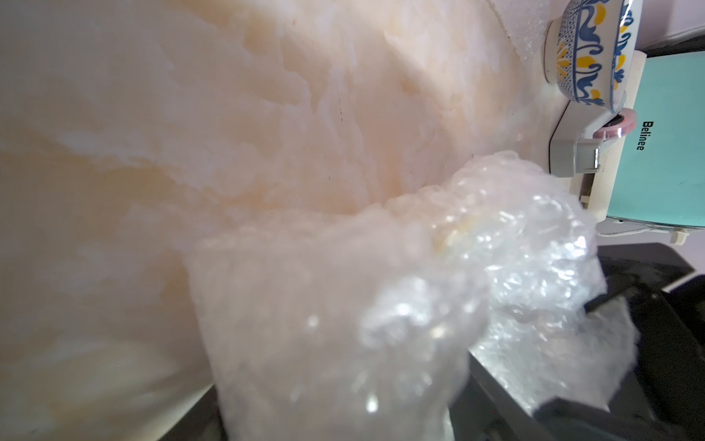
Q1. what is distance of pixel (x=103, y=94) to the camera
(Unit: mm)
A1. About 62 mm.

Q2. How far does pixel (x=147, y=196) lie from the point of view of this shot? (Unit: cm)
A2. About 7.1 cm.

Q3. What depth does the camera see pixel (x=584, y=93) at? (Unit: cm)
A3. About 23.2 cm.

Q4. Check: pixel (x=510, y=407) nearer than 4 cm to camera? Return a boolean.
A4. False

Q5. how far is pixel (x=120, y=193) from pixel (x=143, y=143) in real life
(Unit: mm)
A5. About 14 mm.

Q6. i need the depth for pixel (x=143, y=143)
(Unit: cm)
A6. About 6.9 cm.

